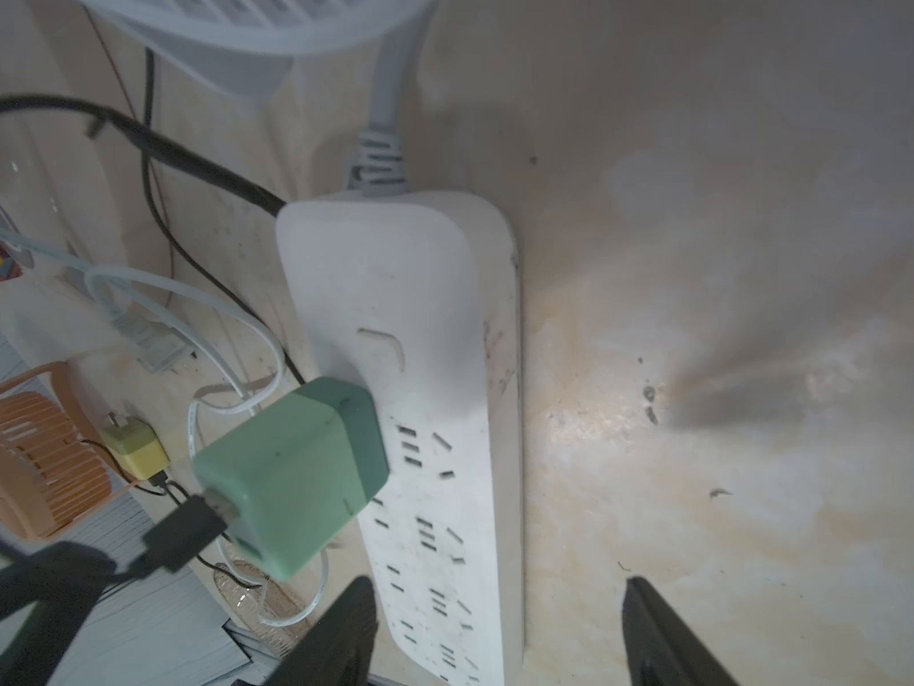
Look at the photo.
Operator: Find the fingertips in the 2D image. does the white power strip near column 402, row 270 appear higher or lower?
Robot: Higher.
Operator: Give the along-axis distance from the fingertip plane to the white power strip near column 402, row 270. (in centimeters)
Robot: 3.2
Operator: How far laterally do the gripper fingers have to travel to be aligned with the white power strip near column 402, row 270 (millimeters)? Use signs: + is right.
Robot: -26
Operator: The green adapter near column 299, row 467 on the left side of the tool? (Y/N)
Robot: Y.
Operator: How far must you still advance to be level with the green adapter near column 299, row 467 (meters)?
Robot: 0.019
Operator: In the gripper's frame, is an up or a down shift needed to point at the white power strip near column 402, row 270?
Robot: up
